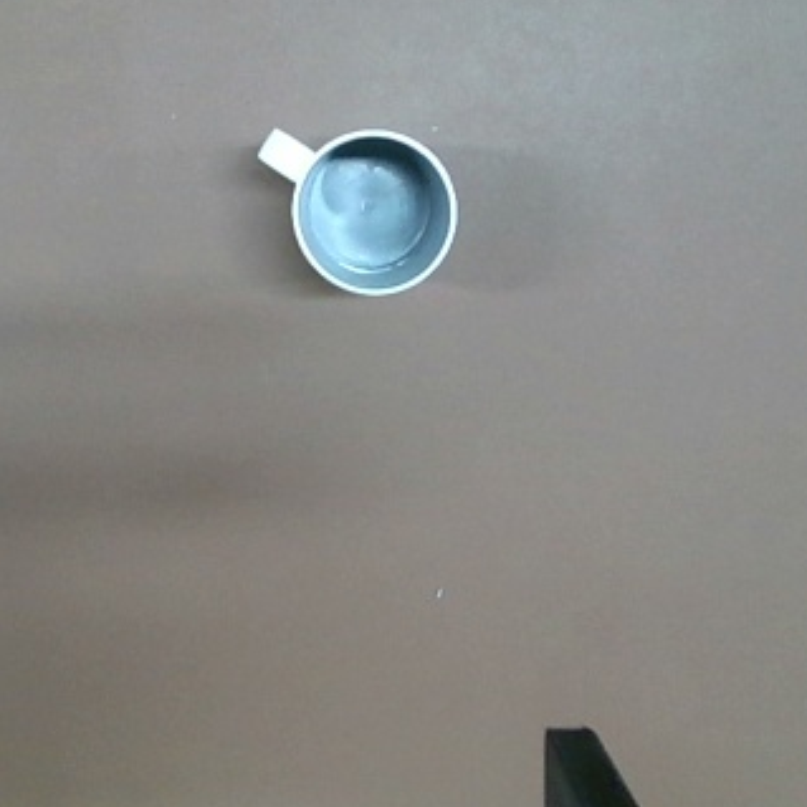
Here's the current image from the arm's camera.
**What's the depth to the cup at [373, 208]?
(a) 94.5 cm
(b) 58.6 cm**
b

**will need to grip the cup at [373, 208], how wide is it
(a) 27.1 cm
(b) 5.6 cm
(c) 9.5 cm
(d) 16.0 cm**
c

